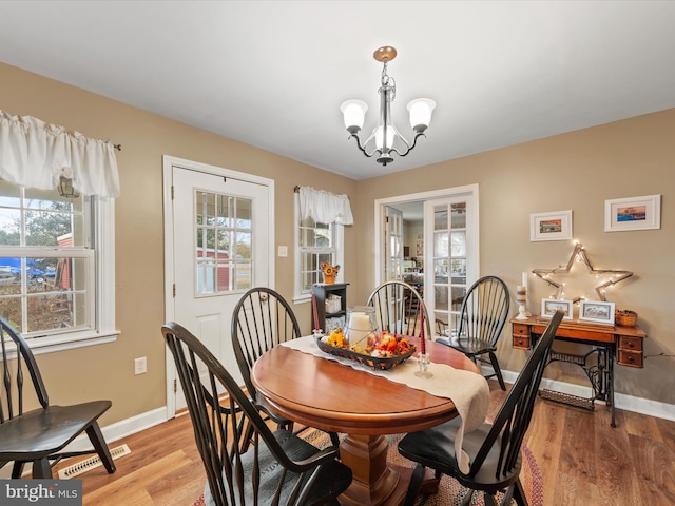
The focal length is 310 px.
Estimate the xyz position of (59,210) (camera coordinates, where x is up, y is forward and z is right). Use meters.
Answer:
(0.28, 2.01, -1.79)

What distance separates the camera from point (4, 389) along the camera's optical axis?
176 cm

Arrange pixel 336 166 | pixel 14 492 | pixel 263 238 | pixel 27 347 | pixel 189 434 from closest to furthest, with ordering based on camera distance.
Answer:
1. pixel 14 492
2. pixel 27 347
3. pixel 189 434
4. pixel 263 238
5. pixel 336 166

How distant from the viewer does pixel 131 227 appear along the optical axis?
224cm

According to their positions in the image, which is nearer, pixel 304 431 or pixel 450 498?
pixel 450 498

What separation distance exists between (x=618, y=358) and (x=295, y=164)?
3.27 meters

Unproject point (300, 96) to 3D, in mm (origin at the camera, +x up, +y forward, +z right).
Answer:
(1066, 2125, -255)

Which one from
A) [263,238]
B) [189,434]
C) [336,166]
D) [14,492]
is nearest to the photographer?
[14,492]

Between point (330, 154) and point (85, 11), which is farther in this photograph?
point (330, 154)

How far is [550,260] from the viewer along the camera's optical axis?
2842 mm

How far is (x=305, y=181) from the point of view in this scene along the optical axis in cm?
357

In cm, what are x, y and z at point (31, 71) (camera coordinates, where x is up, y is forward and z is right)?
(107, 183, -180)

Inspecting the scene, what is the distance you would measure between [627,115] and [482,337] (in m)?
2.21

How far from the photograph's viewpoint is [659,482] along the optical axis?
172 cm

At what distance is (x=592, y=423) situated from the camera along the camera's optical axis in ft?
7.59

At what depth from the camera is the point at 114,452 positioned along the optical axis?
200 centimetres

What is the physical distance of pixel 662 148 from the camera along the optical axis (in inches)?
93.6

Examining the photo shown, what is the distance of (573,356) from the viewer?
101 inches

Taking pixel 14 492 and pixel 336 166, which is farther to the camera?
pixel 336 166

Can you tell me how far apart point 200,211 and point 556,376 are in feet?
11.5

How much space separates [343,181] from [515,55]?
257 cm

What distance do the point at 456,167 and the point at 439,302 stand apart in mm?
1534

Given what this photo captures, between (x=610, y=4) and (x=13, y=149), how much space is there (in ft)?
10.1
